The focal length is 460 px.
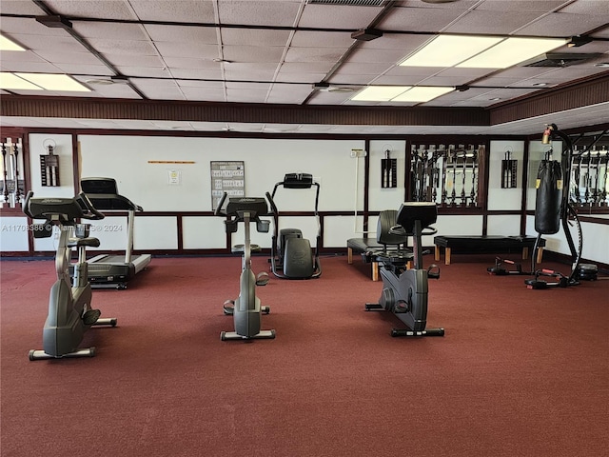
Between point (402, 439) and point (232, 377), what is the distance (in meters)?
1.35

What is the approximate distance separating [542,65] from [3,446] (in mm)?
5308

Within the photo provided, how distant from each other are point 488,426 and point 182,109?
6.02 m

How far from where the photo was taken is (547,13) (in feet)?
10.6

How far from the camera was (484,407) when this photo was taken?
2.98 metres

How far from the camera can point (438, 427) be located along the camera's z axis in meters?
2.73

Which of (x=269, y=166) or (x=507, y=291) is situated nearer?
(x=507, y=291)

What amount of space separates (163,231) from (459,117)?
5.60 m

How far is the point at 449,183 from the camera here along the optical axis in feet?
30.0

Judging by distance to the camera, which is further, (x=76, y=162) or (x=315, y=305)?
(x=76, y=162)

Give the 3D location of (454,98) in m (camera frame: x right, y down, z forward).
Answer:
(2.14, -1.86, 6.64)

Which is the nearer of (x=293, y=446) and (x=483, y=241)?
(x=293, y=446)

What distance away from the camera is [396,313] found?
4.57 m

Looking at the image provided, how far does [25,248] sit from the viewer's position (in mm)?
8383

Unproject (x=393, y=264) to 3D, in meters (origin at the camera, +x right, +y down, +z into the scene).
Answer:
(0.97, 0.39, 5.08)

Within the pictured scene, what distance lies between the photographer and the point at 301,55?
432 centimetres

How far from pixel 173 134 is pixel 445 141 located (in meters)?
5.17

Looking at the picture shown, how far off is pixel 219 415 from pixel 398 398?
3.85ft

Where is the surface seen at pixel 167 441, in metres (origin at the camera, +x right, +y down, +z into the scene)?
(-0.76, 1.19, 2.59)

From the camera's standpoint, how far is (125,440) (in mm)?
2598

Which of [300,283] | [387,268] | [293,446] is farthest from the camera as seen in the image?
[300,283]

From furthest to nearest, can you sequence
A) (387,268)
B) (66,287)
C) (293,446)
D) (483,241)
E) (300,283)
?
1. (483,241)
2. (300,283)
3. (387,268)
4. (66,287)
5. (293,446)

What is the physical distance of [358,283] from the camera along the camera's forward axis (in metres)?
6.54
